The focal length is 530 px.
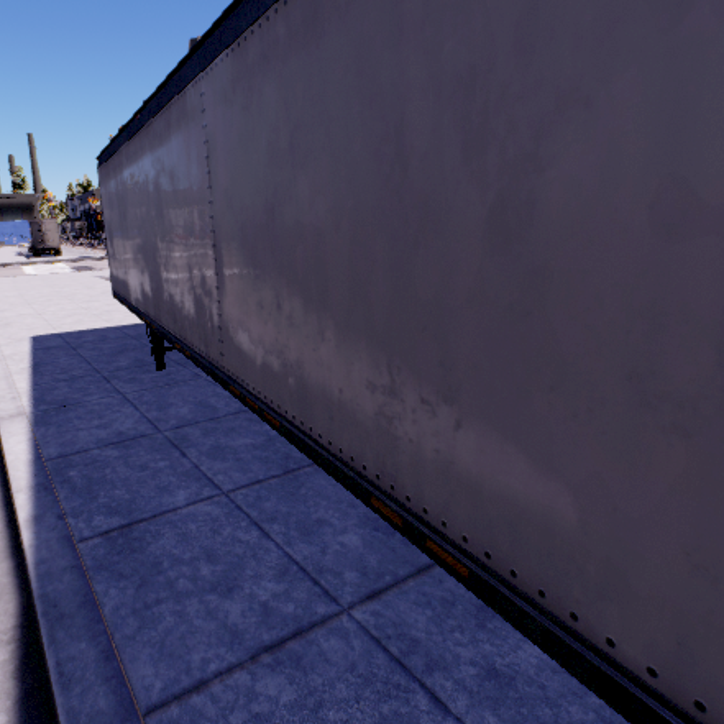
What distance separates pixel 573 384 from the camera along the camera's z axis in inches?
65.0

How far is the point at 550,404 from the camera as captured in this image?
1733 mm

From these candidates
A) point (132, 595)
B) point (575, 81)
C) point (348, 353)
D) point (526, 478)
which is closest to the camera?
point (575, 81)

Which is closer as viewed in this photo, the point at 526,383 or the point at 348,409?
the point at 526,383

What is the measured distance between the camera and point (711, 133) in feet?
4.09

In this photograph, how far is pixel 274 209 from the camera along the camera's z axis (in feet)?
10.5

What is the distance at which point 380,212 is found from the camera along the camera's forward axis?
2.30 metres

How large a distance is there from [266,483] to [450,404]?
10.1 ft

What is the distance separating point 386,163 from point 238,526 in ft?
10.0

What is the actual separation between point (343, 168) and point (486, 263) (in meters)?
1.01

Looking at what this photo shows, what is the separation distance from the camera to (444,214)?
198cm

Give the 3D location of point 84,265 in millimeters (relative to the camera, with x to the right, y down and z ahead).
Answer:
(-20930, -7344, 37002)

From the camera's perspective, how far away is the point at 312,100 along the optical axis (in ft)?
8.61

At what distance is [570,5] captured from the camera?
1449 millimetres

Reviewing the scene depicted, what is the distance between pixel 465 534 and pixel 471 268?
105 cm

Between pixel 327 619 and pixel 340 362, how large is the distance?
1.59m

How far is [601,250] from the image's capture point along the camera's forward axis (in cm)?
150

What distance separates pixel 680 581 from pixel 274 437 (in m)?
4.66

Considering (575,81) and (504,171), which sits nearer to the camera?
(575,81)

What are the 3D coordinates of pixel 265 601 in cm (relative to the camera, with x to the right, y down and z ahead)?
(-63, 150, 333)

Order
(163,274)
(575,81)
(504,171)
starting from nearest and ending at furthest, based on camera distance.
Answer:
(575,81)
(504,171)
(163,274)

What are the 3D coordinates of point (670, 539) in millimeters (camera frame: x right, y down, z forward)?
(788, 455, 1495)

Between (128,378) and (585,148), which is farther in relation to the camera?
(128,378)
